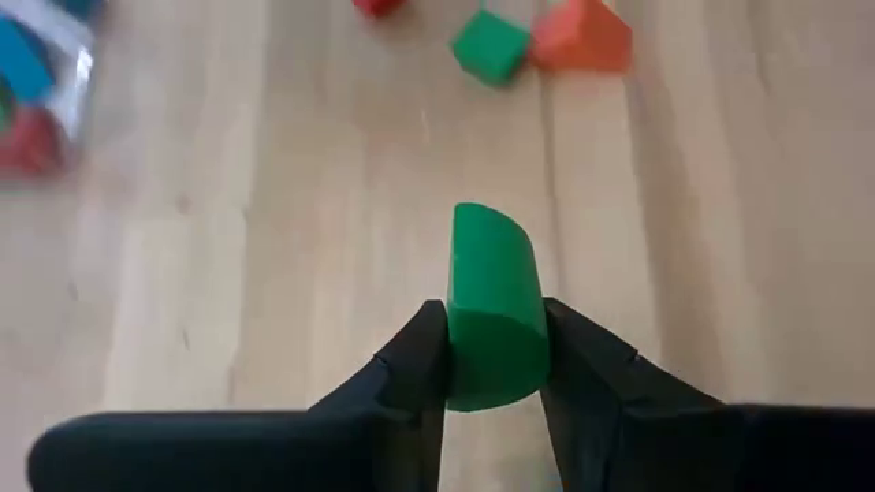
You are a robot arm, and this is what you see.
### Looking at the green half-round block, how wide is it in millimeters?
20

